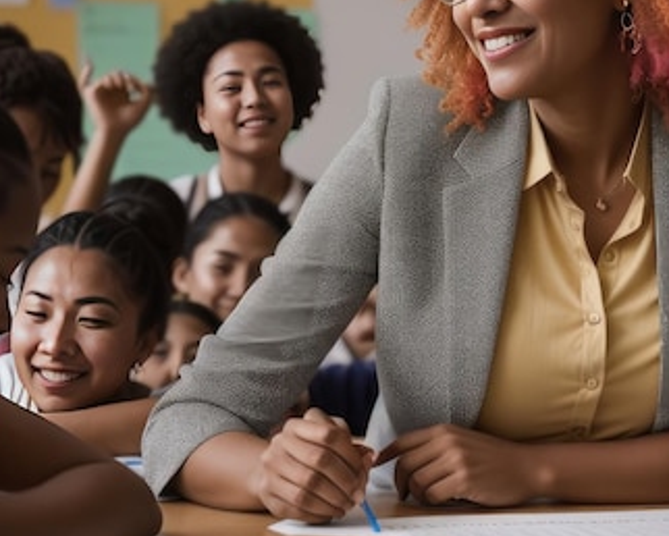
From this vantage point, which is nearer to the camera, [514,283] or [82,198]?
[514,283]

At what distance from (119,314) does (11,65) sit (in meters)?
0.87

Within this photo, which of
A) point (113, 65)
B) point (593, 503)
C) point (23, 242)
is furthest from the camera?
point (113, 65)

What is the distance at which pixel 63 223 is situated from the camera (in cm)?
264

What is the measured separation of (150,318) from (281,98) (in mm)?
901

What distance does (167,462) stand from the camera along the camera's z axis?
1869 millimetres

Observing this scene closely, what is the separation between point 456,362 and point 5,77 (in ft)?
5.06

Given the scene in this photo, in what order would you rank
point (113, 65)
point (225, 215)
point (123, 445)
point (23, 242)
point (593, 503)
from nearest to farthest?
point (23, 242) < point (593, 503) < point (123, 445) < point (225, 215) < point (113, 65)

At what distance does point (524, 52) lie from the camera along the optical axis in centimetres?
192

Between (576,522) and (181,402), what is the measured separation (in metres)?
0.47

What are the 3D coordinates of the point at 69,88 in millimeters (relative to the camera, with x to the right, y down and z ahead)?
(-486, -330, 3270)

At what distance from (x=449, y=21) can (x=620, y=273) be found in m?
0.37

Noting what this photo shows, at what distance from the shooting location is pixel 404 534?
164 centimetres

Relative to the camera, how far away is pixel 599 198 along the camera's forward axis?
1.99 metres

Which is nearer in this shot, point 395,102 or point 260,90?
point 395,102

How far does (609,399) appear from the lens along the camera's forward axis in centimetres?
193

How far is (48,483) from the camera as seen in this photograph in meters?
1.54

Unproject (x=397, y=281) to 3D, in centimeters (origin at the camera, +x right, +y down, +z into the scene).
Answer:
(7, 1, 192)

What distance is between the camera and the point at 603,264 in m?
1.95

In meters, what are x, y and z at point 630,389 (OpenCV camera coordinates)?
(0.32, 0.13, 1.92)

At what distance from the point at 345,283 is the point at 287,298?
65mm

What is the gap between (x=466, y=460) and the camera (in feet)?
5.81
